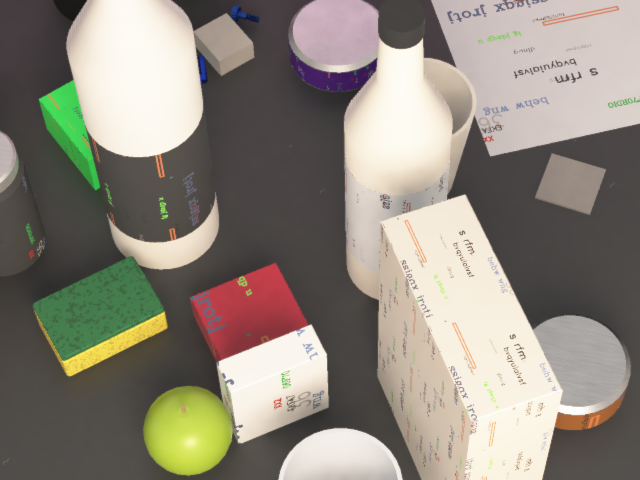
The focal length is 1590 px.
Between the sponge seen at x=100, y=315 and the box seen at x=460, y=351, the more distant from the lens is the sponge.
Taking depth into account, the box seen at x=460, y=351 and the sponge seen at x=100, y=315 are 0.35m apart.
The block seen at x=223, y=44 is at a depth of 1.37m.
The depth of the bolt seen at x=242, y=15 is 1.40m.
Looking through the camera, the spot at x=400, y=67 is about 1.04m away.
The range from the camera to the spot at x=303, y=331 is 1.14m.
